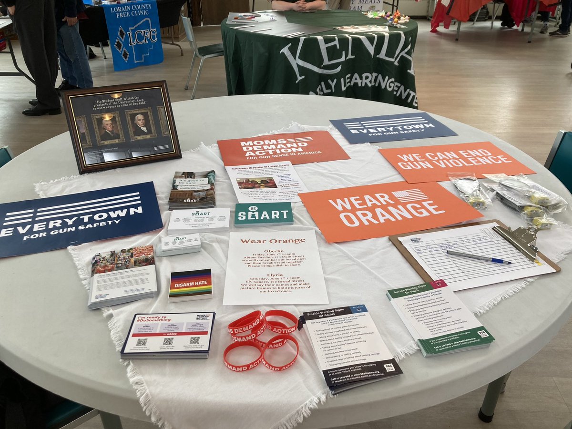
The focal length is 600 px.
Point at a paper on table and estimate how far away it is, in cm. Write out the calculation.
Position in the image: (469, 266)
Opposite edges: (399, 240), (555, 270)
Size in the image = sqrt((555 - 399)^2 + (270 - 240)^2) = 159 px
True size: about 35.5 cm
Depth = focal length * true size / size in the image = 600 * 35.5 / 159 = 134.0 cm
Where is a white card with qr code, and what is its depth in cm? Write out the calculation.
Position in the image: (169, 335)
Opposite edges: (125, 342), (211, 331)
Size in the image = sqrt((211 - 125)^2 + (342 - 331)^2) = 87 px
True size: about 16.6 cm
Depth = focal length * true size / size in the image = 600 * 16.6 / 87 = 114.5 cm
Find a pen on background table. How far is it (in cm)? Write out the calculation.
Position in the image: (478, 257)
Opposite edges: (446, 251), (512, 262)
Size in the image = sqrt((512 - 446)^2 + (262 - 251)^2) = 67 px
True size: about 14.7 cm
Depth = focal length * true size / size in the image = 600 * 14.7 / 67 = 131.6 cm
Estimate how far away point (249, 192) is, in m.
1.604
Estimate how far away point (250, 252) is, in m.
1.367
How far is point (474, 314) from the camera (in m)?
1.200
